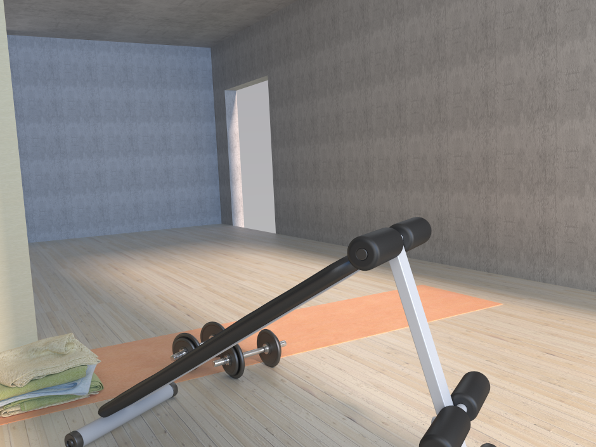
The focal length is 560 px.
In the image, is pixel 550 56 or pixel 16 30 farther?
pixel 16 30

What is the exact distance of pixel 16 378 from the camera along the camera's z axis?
2.15 metres

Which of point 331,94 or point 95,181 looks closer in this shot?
point 331,94

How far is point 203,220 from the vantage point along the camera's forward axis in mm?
8953

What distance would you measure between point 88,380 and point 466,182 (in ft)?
10.7

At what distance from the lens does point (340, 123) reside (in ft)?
19.5

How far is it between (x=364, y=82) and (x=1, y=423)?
14.4 feet

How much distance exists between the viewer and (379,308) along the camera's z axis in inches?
137

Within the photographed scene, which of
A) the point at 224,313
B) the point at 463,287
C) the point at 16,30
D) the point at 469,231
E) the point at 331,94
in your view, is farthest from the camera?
the point at 16,30

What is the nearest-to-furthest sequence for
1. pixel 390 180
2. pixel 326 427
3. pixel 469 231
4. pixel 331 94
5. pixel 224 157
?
pixel 326 427, pixel 469 231, pixel 390 180, pixel 331 94, pixel 224 157

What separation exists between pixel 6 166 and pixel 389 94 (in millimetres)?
3436

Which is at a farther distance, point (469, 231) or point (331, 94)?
point (331, 94)

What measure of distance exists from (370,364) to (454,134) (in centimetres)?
261

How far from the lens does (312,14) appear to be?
6207 mm

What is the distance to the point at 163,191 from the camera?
28.2 feet

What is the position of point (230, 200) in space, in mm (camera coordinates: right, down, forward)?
(-1043, -353, 8697)

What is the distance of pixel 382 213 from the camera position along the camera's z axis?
548 cm

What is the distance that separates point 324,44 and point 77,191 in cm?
419

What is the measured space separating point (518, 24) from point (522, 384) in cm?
274

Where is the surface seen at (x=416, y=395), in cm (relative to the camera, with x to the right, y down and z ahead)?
(46, 67, 219)

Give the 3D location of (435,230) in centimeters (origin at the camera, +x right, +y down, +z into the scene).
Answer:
(119, 6, 485)

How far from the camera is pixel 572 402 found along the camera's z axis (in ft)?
6.76

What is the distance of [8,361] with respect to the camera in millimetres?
2323
